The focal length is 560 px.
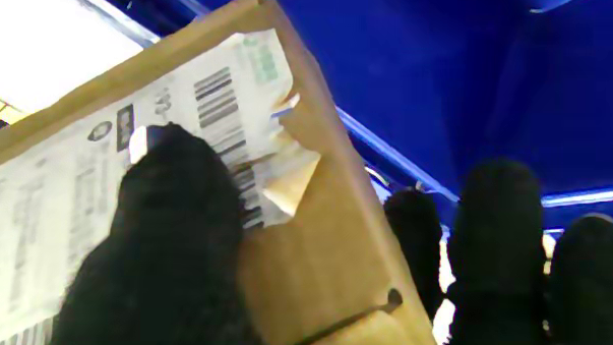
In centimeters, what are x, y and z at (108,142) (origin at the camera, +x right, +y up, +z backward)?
(-4.5, 0.6, -13.4)

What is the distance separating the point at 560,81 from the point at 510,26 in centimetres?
5.5

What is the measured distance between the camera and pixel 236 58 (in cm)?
13.3

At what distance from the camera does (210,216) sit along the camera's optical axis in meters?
0.077

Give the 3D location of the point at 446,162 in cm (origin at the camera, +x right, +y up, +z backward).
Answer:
(7.4, 0.5, -29.0)

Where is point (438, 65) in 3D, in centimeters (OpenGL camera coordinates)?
(7.0, 5.5, -29.6)

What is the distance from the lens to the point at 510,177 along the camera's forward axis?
119 millimetres

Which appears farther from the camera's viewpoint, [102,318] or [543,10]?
[543,10]

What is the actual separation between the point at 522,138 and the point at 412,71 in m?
0.068

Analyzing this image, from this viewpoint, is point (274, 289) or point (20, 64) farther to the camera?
point (20, 64)

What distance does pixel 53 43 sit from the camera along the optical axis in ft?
2.130

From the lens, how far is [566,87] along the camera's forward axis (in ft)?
0.922

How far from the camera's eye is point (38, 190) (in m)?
0.133

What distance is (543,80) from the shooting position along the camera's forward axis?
0.979 ft

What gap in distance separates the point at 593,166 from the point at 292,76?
0.591 ft

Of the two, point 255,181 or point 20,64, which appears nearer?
point 255,181

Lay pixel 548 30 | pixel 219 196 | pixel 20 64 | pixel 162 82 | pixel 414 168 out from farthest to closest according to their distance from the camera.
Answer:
pixel 20 64 → pixel 548 30 → pixel 414 168 → pixel 162 82 → pixel 219 196

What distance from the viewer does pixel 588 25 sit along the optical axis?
291 mm

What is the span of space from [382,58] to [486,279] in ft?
0.603

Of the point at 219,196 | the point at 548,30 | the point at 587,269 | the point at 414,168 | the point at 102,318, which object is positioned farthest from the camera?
the point at 548,30

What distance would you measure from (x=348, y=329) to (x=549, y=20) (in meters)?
0.292

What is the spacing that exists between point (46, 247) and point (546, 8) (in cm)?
30.1

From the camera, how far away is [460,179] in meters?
0.292
